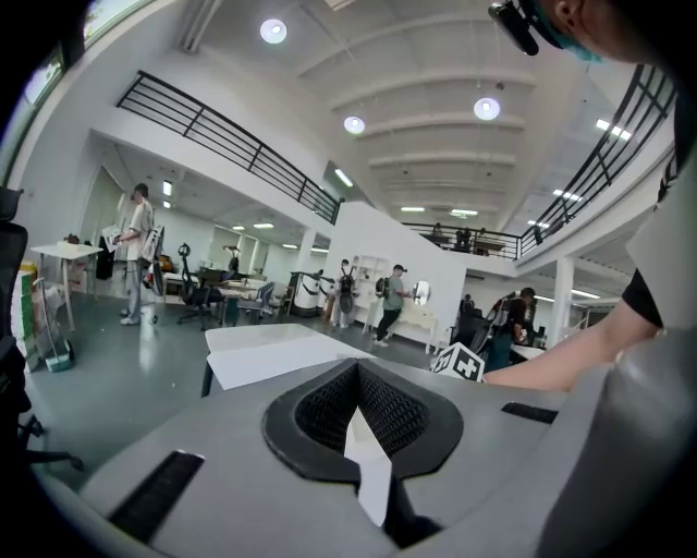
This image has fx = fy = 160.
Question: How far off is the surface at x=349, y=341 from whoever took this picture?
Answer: 9.7 feet

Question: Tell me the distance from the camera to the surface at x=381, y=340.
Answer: 11.1 feet

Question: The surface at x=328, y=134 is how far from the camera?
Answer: 13.4 feet

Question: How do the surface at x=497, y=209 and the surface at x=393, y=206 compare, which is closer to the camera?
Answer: the surface at x=497, y=209

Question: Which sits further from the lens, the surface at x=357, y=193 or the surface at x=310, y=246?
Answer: the surface at x=357, y=193

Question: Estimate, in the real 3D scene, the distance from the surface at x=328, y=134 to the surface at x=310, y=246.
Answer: 11.8 feet

